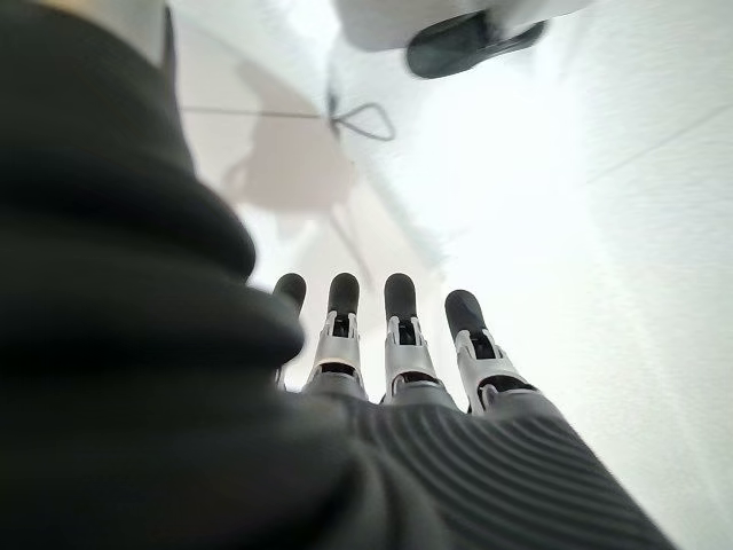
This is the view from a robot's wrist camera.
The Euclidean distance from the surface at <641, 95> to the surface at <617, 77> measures 4.0 cm.
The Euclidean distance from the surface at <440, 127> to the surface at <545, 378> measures 47.7 cm.
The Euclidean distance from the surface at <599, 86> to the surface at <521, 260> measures 25.2 cm.
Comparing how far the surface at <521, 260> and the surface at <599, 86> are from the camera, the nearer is the surface at <599, 86>.
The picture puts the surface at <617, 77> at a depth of 43.4 cm.
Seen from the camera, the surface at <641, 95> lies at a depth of 43.5 cm.
